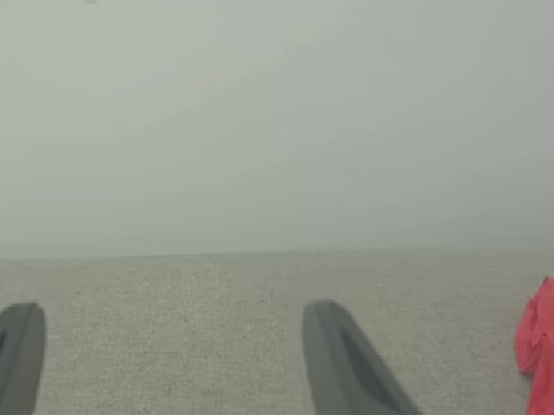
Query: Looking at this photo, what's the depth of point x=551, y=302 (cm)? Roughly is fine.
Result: about 37 centimetres
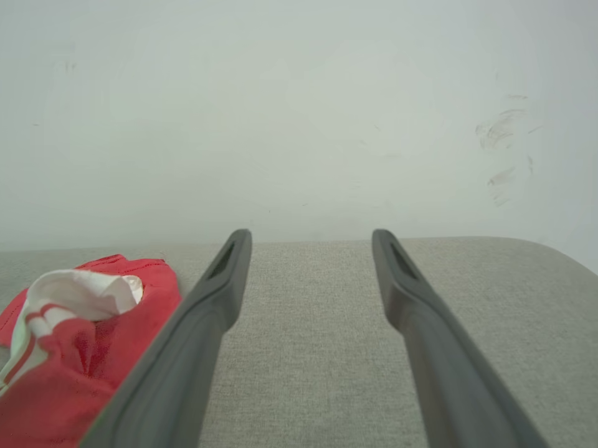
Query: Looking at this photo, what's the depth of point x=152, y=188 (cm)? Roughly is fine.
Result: about 59 centimetres
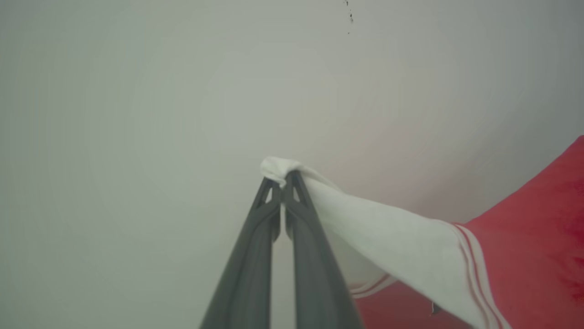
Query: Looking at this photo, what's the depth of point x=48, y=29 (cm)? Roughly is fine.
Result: about 26 centimetres
